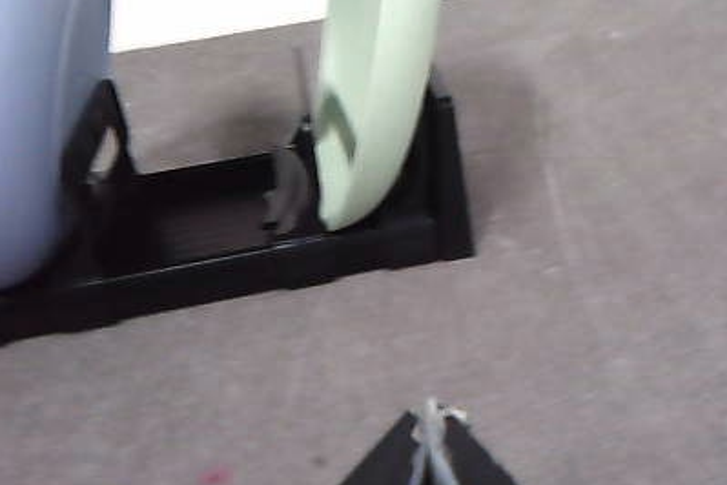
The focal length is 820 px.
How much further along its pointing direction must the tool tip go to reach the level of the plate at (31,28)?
about 185 mm
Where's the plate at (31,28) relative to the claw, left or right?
left
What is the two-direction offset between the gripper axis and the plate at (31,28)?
left 141 mm, then up 47 mm
